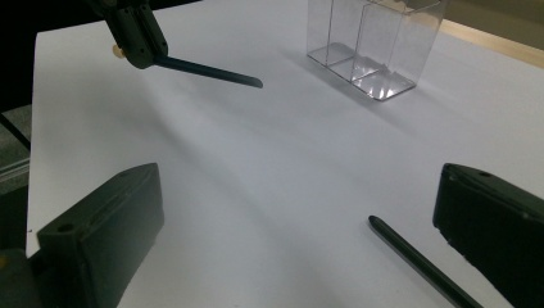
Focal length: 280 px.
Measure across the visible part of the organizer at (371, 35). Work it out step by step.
Physical span ≈ 13.3 cm
Edge pixels: (307, 50), (430, 50)
Span in pixels = 430 − 307 = 123 px
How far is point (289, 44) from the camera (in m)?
0.372
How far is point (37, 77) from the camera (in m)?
0.338
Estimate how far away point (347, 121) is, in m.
0.257
